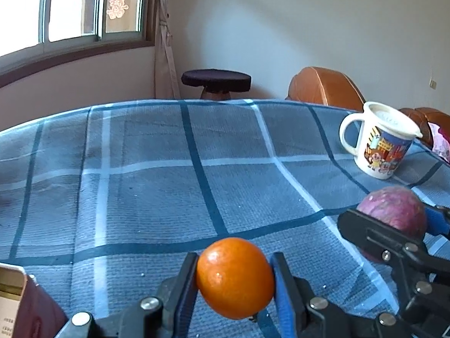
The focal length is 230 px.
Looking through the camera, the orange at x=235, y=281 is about 9.4 centimetres away.
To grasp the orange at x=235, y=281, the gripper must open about 3.4 centimetres.
